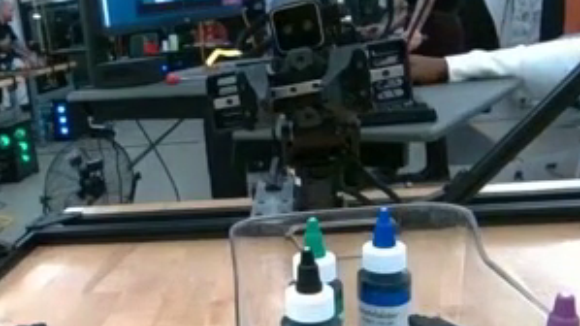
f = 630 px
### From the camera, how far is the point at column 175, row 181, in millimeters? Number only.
3316

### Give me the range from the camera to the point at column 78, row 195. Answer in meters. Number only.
3.292

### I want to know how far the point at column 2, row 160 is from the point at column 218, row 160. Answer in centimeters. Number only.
380.6

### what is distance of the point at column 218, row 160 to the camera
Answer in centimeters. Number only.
116.9

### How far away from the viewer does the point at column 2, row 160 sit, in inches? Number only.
173.5

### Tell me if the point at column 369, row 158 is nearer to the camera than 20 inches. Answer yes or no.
No.

